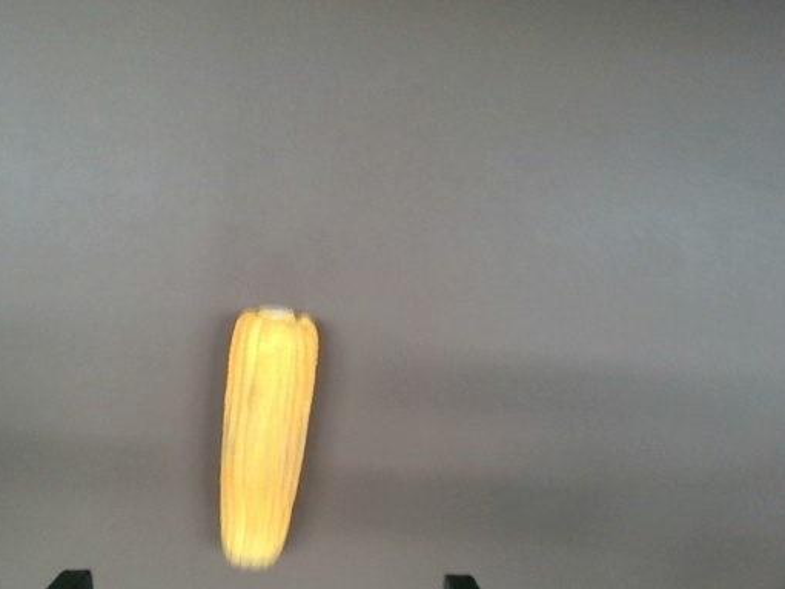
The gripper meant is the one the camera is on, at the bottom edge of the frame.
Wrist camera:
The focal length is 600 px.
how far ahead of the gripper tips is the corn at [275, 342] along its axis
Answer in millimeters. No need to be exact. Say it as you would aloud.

one hundred sixty-nine millimetres

